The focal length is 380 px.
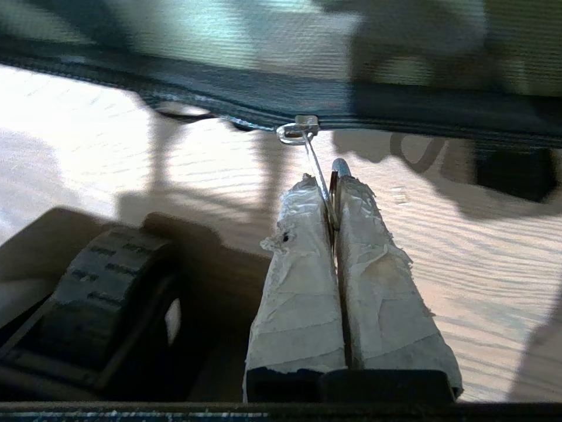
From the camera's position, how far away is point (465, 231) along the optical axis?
1.031 ft

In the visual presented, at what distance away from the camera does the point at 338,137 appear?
0.29 meters

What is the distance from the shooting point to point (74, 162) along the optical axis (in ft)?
1.23

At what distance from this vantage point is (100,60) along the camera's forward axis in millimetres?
288

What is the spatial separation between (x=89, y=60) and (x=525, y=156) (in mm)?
335

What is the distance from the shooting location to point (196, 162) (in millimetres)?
340

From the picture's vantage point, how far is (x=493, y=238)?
12.29 inches

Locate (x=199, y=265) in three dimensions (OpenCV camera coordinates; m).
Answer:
(-0.087, 0.059, 0.406)

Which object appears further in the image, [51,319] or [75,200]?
[75,200]

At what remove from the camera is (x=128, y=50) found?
0.925 feet

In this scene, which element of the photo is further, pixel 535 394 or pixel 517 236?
pixel 535 394

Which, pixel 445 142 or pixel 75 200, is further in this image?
pixel 75 200

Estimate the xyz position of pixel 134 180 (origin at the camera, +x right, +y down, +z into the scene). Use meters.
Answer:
(-0.141, -0.030, 0.369)

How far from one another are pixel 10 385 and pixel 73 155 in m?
0.21

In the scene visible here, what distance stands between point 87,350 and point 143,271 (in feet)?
0.24

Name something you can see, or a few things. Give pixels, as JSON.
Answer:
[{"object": "zipper slider", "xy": [301, 124]}, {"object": "thin metal ring", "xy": [323, 186]}]

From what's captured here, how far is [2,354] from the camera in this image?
263mm

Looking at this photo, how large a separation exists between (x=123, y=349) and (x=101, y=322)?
0.03m
